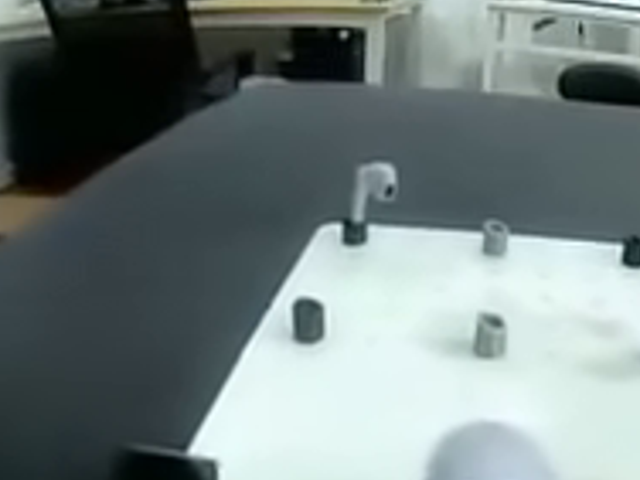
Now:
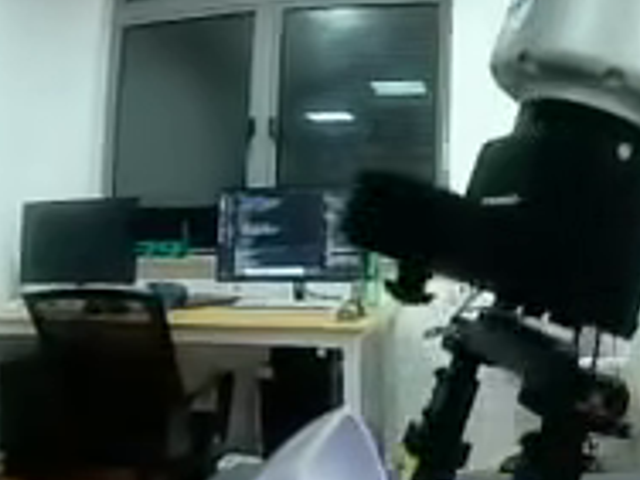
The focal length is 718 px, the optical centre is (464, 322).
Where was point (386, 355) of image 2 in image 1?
[410, 35]
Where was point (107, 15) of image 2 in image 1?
out of view
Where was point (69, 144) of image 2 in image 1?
out of view
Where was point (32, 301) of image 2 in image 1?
[45, 2]
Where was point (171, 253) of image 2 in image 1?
out of view
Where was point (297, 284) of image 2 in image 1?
out of view
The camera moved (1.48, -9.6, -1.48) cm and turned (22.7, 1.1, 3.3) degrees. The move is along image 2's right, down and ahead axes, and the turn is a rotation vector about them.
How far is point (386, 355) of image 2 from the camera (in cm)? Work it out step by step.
In image 1: (410, 35)
Lens distortion: too large to triangulate
Depth ≈ 260.5 cm
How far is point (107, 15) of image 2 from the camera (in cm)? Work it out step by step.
In image 1: out of view, so can't triangulate
Depth ≈ 298.1 cm
